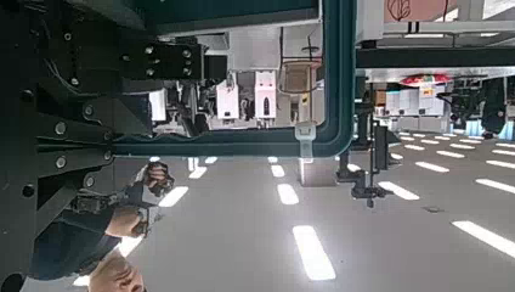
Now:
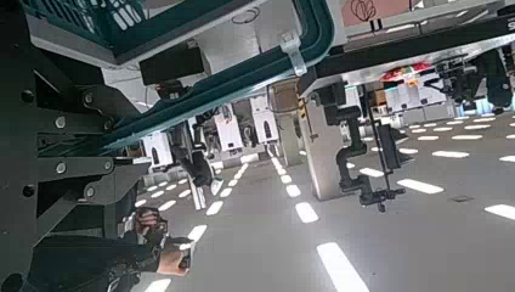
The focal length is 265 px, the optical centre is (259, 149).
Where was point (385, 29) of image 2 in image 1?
[420, 34]
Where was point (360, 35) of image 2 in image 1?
[394, 34]
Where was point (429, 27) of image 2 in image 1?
[460, 40]
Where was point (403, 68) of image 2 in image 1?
[425, 76]
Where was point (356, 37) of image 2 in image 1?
[390, 35]
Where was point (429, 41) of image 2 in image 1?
[458, 56]
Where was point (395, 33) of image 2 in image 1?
[427, 40]
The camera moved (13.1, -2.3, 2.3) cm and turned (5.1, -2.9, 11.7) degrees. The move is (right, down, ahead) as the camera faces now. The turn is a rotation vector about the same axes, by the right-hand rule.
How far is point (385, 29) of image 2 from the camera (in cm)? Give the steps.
Same point in image 1: (420, 34)
Lens distortion: small
Corrected for the turn = (420, 34) rotated by (-5.1, 2.9, -11.7) degrees = (408, 27)
Shift in x = 408 - 385 = 23 px
Pixels from centre = 408 - 259 = 149 px
Depth = (focal length × move right - pixels from centre × move ahead) / shift = (265 × 13.1 - 149 × 2.3) / 23 = (3471.5 - 342.7) / 23 = 3128.8 / 23 = 136.0 cm
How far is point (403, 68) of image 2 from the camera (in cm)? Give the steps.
Same point in image 1: (425, 76)
Lens distortion: small
Corrected for the turn = (425, 76) rotated by (-5.1, 2.9, -11.7) degrees = (423, 65)
Shift in x = 423 - 403 = 20 px
Pixels from centre = 423 - 259 = 164 px
Depth = (focal length × move right - pixels from centre × move ahead) / shift = (265 × 13.1 - 164 × 2.3) / 20 = (3471.5 - 377.2) / 20 = 3094.3 / 20 = 154.7 cm
